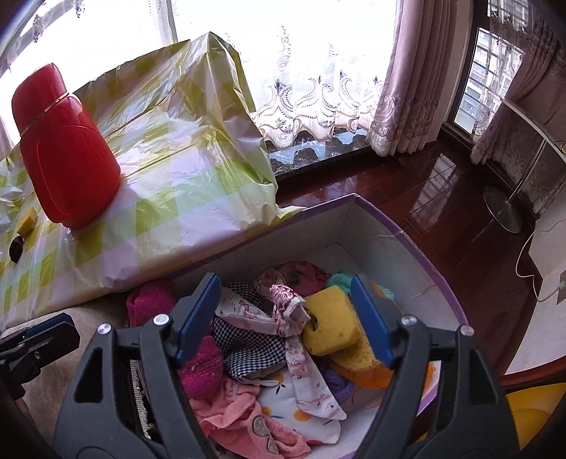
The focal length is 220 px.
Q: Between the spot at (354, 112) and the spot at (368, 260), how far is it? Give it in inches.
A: Approx. 41.2 inches.
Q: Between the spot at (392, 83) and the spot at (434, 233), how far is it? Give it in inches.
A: Approx. 30.3 inches.
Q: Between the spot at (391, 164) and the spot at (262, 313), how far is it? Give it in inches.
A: Approx. 51.9 inches.
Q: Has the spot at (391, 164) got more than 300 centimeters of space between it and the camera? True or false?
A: False.
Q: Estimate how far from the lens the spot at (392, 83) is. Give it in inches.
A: Approx. 31.4 inches.
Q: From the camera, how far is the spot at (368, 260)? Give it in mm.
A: Approx. 297 millimeters.
